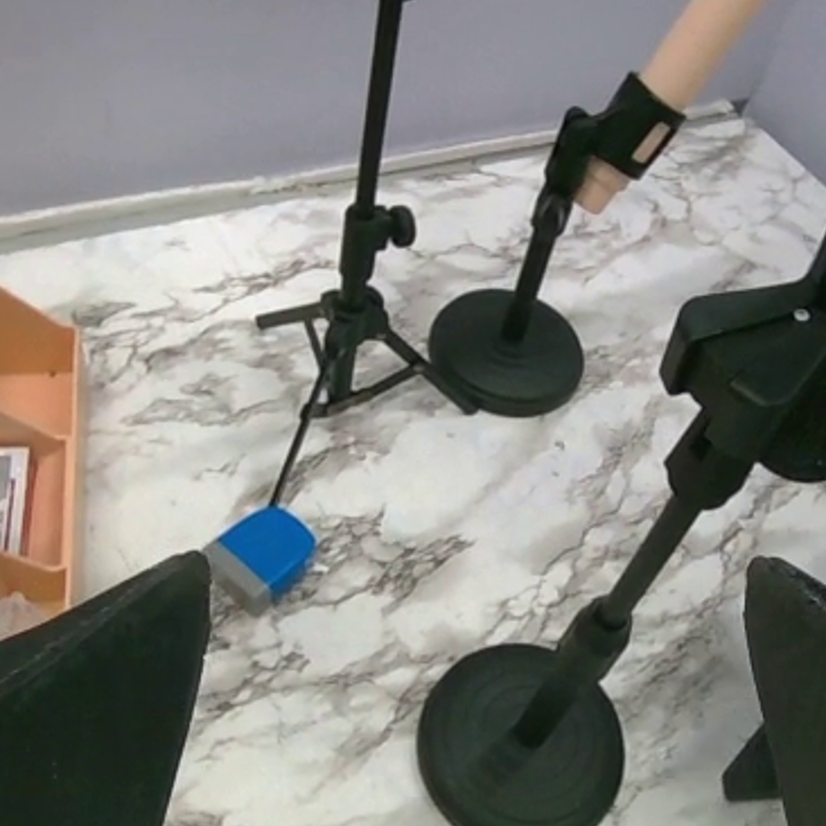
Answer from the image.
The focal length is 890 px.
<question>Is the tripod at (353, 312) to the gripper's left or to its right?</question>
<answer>left</answer>
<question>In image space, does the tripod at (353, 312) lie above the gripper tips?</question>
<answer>yes</answer>
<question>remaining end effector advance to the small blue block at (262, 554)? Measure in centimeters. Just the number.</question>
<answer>18.7</answer>
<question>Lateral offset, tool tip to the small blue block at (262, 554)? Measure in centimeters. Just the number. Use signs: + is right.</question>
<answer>-13.0</answer>
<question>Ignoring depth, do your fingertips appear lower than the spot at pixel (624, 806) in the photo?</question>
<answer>no</answer>
